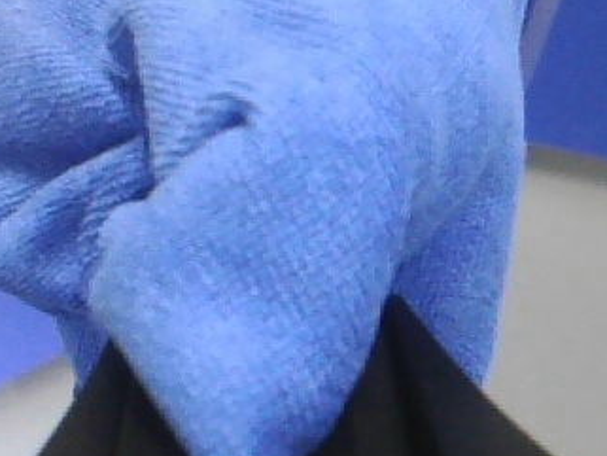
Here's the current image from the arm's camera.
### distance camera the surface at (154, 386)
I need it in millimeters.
89mm

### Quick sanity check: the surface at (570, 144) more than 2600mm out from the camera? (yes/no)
No

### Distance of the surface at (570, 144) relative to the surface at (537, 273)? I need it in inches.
7.5in

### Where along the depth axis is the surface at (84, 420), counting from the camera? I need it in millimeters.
91mm

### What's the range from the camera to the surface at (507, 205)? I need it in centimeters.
13.4cm

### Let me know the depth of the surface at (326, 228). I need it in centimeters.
9.1cm

